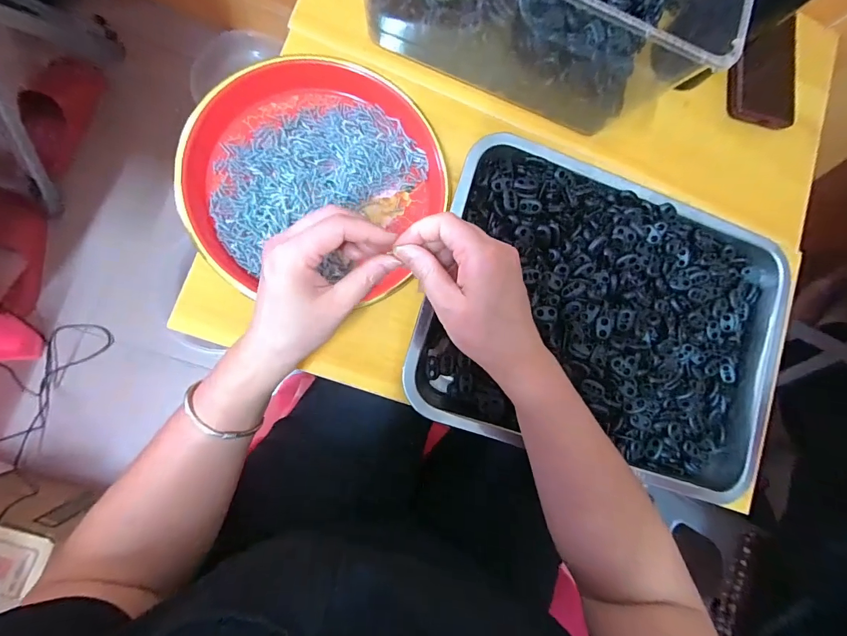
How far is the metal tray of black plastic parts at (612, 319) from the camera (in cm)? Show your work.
Edges: (419, 308), (769, 414)
True size ≈ 33.7 cm
Size in the image = √((769 - 419)² + (414 - 308)²) = 366 px
Focal length ≈ 400 px
Depth = focal length × true size / size in the image = 400 × 33.7 / 366 = 36.8 cm
